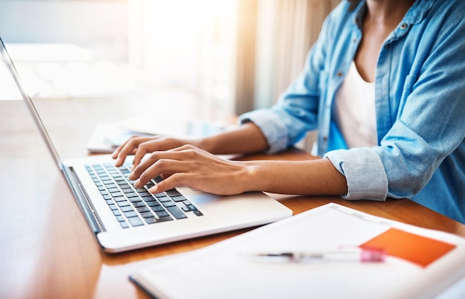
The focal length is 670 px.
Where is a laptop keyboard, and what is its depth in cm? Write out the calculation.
Position in the image: (137, 198)
Edges: (85, 167), (201, 215)
Span in the image = sqrt((201 - 85)^2 + (215 - 167)^2) = 126 px
True span ≈ 17.2 cm
Depth = focal length * true span / span in the image = 670 * 17.2 / 126 = 91.5 cm
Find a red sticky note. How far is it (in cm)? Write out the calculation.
Position in the image: (409, 246)
Edges: (362, 244), (452, 249)
Span in the image = sqrt((452 - 362)^2 + (249 - 244)^2) = 90 px
True span ≈ 10.3 cm
Depth = focal length * true span / span in the image = 670 * 10.3 / 90 = 76.7 cm
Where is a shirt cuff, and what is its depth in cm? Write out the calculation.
Position in the image: (361, 172)
Edges: (338, 149), (385, 198)
Span in the image = sqrt((385 - 338)^2 + (198 - 149)^2) = 68 px
True span ≈ 9.9 cm
Depth = focal length * true span / span in the image = 670 * 9.9 / 68 = 97.5 cm
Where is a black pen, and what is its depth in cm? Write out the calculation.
Position in the image: (326, 255)
Edges: (252, 255), (385, 255)
Span in the image = 385 - 252 = 133 px
True span ≈ 15.0 cm
Depth = focal length * true span / span in the image = 670 * 15.0 / 133 = 75.6 cm
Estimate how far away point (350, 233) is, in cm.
80.7
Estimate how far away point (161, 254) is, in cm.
81.0
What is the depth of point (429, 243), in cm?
76.4
